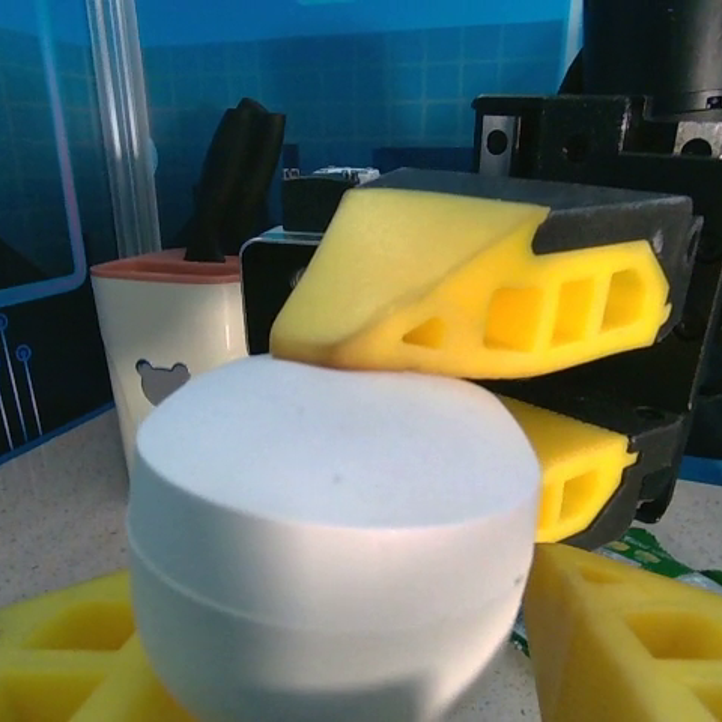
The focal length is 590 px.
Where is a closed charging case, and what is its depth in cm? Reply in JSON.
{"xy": [328, 512], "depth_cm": 4.4}
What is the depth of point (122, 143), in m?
0.686
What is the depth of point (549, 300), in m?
0.085
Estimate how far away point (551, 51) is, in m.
0.540
